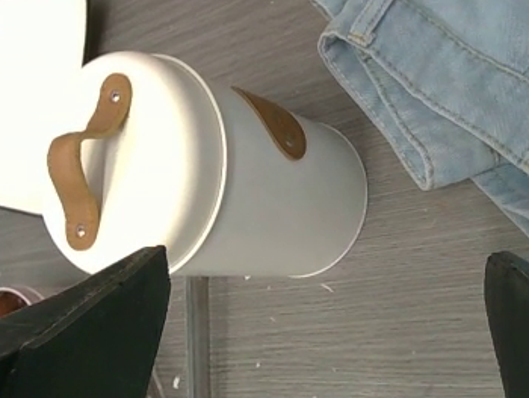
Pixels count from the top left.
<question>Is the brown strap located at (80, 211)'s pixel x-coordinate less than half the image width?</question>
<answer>yes</answer>
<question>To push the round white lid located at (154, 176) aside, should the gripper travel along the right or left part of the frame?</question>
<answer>left</answer>
